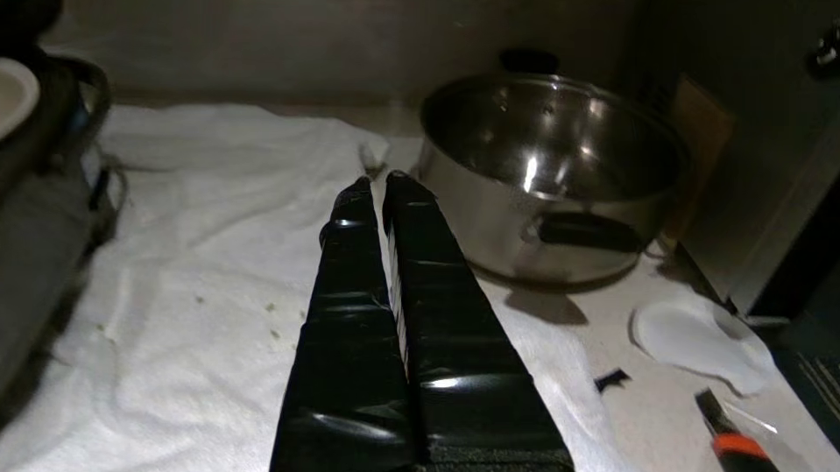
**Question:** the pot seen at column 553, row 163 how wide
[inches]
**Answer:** 8.7

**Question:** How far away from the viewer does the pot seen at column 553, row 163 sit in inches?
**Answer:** 25.1

